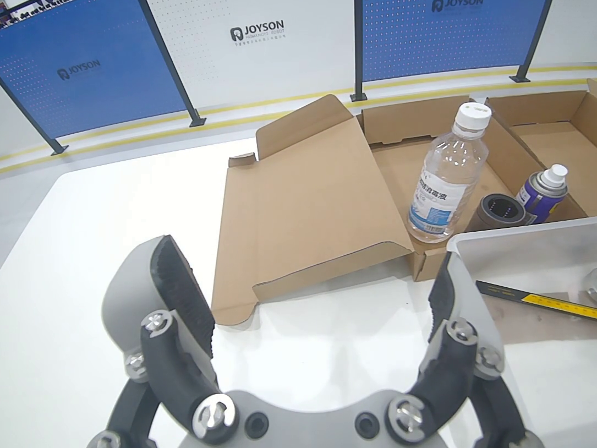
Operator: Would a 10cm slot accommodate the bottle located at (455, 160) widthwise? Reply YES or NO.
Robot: YES.
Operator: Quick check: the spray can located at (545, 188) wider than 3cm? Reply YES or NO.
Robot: YES.
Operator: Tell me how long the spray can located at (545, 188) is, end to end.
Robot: 6.4cm.
